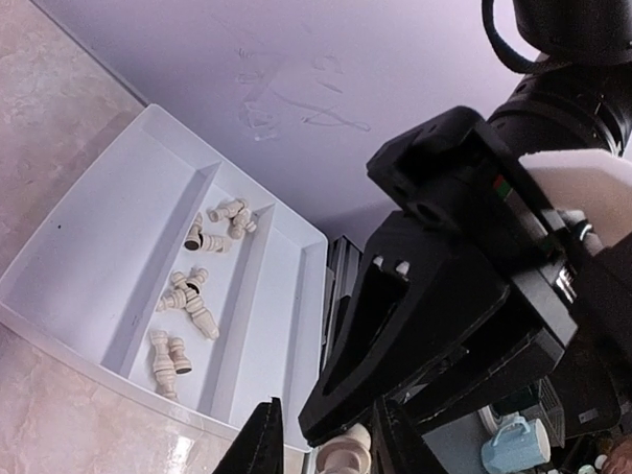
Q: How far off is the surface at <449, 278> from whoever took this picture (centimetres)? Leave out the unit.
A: 8.5
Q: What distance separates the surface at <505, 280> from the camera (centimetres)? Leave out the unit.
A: 8.4
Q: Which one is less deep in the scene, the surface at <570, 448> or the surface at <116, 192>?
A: surface at <116, 192>
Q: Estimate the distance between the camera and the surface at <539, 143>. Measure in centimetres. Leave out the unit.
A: 10.0
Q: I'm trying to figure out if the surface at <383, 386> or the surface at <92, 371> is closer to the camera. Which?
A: surface at <383, 386>
